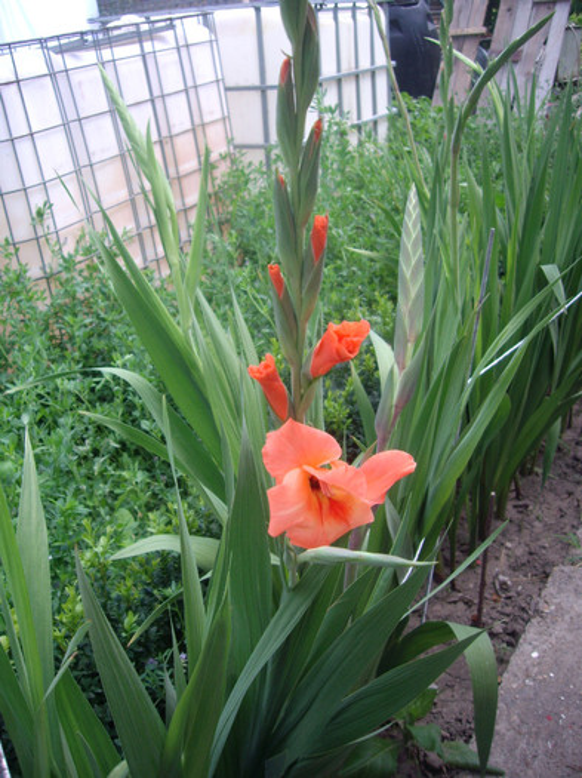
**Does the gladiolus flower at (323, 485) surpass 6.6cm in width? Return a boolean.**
true

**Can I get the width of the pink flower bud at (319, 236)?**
approximately 1.0cm

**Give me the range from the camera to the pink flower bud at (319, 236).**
approximately 81.0cm

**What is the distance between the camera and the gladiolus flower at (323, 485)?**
approximately 80.7cm

